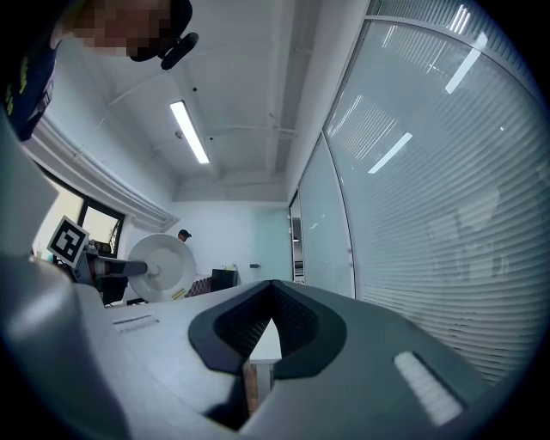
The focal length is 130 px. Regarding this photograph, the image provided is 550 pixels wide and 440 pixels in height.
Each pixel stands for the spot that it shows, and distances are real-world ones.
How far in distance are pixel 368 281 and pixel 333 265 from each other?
1.397 ft

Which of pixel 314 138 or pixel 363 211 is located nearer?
pixel 363 211

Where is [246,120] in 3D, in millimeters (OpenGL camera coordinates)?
(-546, 1849, -2119)

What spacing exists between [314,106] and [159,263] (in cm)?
196.5

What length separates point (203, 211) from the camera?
2.985 m

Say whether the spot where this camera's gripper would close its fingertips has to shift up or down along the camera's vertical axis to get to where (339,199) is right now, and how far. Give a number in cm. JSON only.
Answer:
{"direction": "up", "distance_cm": 19.2}

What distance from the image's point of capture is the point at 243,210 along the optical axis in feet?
10.027

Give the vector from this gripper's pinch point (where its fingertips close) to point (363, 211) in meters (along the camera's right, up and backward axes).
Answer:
(0.556, 0.085, -0.606)

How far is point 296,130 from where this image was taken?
2.237m

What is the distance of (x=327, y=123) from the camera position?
1.076 metres

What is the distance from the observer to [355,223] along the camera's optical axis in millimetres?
785

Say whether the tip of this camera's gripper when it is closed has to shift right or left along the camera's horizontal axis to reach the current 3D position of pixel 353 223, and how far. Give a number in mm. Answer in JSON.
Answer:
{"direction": "right", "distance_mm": 545}

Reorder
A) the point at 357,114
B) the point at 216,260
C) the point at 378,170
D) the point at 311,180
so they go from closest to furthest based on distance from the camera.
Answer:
the point at 378,170
the point at 357,114
the point at 311,180
the point at 216,260

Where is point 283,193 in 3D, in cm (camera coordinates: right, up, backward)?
(22.2, 60.8, -334.6)

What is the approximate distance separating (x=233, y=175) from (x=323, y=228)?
3.009 m

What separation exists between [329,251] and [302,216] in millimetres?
897

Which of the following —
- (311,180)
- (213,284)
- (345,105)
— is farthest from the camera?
(213,284)

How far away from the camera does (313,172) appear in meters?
1.539

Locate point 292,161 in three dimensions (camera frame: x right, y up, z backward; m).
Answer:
(0.378, 1.160, -2.590)

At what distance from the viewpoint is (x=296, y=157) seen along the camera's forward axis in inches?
90.31

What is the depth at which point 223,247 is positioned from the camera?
2.724 meters

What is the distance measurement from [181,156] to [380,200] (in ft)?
12.343

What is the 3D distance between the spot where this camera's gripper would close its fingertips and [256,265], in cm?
267.2

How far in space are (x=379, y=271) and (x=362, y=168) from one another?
62.2 cm

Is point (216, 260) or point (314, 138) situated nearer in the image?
point (314, 138)

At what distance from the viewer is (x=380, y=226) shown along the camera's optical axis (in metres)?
0.577

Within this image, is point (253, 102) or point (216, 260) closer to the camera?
point (253, 102)
